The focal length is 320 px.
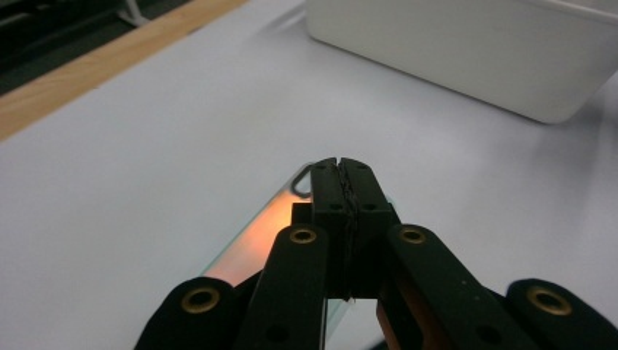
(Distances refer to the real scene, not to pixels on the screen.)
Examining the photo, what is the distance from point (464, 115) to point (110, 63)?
14.84 inches

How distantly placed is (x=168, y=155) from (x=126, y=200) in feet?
0.152

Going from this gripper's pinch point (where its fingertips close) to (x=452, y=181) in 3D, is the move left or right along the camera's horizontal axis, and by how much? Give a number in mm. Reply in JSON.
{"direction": "right", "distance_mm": 97}

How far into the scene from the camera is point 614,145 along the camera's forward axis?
0.260 m

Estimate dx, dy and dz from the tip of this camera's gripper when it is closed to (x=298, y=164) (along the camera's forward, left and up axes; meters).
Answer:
(0.130, 0.018, 0.016)

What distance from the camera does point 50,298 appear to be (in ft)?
0.593

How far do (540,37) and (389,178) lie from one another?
146mm

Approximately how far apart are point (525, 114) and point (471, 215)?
123mm

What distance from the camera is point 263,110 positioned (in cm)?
28.0

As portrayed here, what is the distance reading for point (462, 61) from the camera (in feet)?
0.881

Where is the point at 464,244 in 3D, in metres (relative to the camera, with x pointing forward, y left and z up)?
(0.204, -0.101, -0.045)

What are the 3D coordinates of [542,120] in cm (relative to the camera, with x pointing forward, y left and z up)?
(26.8, -20.0, 4.7)

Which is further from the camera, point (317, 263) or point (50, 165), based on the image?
point (50, 165)

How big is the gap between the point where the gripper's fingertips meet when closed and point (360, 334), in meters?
0.099

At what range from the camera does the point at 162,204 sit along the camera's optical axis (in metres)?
0.220

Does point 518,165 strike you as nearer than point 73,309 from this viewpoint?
No

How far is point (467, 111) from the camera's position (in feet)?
0.924

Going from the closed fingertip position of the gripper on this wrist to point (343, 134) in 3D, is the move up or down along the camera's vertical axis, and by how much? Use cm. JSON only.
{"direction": "up", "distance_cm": 4.1}

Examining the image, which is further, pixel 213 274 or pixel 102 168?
pixel 102 168

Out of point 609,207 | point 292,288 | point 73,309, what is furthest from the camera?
point 609,207

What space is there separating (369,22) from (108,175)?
25.6 cm

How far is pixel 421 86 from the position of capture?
0.303m

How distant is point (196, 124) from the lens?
268mm

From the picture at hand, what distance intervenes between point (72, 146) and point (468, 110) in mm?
337

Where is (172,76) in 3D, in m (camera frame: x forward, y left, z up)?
(0.309, 0.134, 0.097)

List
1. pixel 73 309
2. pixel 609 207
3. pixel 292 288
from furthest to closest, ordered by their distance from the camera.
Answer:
pixel 609 207 → pixel 73 309 → pixel 292 288

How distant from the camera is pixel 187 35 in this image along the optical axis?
36.0cm
